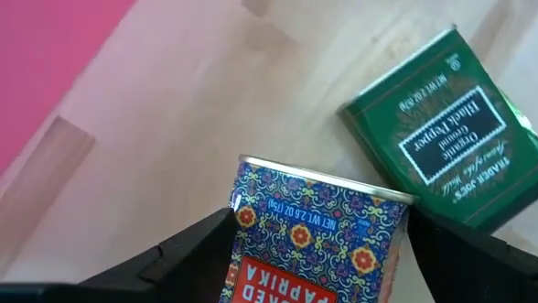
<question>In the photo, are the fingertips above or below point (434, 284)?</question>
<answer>The fingertips appear above point (434, 284) in the photo.</answer>
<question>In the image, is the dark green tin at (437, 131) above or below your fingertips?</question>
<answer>The dark green tin at (437, 131) appears above the fingertips in the image.</answer>
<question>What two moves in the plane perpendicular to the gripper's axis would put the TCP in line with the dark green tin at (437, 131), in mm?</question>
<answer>Move 48 millimetres right and 28 millimetres up.</answer>
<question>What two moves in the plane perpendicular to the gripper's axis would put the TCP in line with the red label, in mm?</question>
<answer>Move 16 millimetres left and 22 millimetres down.</answer>
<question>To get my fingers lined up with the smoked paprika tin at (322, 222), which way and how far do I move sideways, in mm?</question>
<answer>1 millimetre left or so.</answer>
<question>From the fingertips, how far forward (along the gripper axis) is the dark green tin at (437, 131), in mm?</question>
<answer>The dark green tin at (437, 131) is 23 millimetres ahead.</answer>
